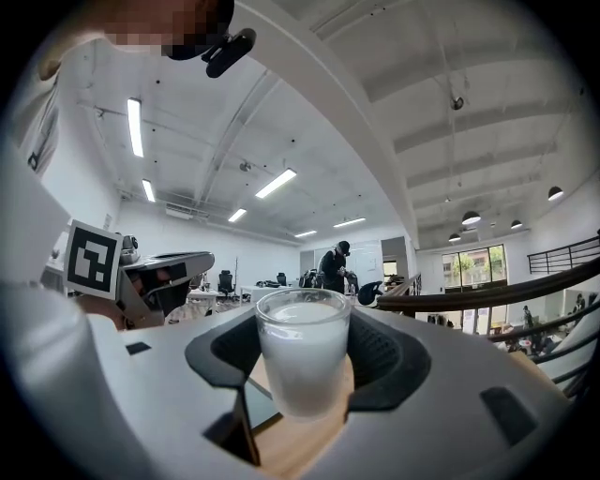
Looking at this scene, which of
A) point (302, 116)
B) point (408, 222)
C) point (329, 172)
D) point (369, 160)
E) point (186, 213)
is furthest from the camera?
point (186, 213)

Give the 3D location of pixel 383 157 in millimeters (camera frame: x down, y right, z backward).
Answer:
(-773, 750, -1122)

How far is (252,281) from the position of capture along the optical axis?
614.9 cm

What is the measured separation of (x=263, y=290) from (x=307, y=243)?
14.656 ft

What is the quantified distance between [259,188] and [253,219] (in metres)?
2.334

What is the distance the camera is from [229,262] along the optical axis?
18.505 feet

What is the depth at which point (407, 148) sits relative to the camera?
242.3cm

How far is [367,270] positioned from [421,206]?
322.0 cm

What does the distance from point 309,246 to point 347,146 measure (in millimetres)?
5211

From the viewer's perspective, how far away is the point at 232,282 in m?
5.579

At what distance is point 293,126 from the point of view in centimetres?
222.2

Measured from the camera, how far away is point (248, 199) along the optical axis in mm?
4825

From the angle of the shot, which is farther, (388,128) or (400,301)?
(388,128)

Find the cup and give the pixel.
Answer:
(302, 360)

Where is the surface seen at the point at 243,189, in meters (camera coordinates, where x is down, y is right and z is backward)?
(-1.604, -1.926, -4.249)

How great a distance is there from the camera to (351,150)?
9.037 ft

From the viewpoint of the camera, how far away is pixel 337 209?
18.125 ft

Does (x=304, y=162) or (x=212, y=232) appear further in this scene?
(x=212, y=232)
